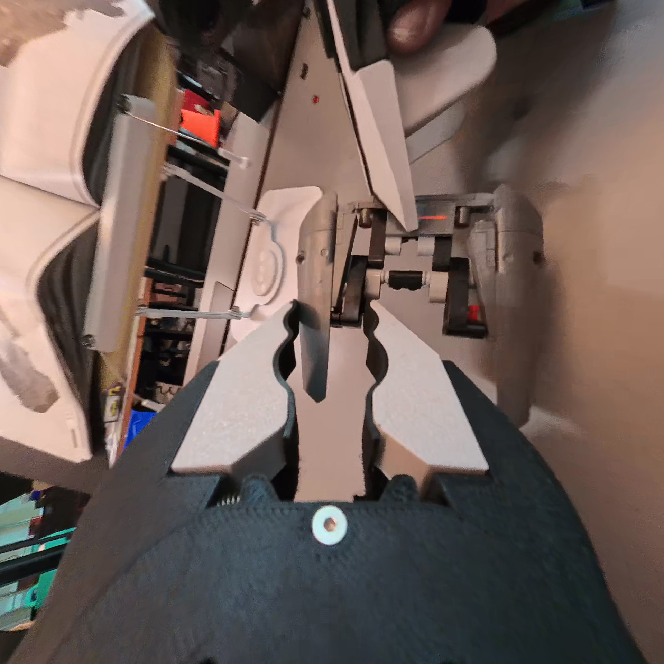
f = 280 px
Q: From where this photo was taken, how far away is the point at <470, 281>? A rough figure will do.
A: Approximately 13 centimeters.
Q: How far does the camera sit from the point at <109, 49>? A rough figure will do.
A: Approximately 19 centimeters.
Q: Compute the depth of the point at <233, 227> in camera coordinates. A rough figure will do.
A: Approximately 50 centimeters.
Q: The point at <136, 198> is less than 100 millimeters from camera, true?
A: No.
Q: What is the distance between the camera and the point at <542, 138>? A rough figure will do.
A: Approximately 16 centimeters.
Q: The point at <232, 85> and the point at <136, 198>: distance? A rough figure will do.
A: Approximately 30 centimeters.
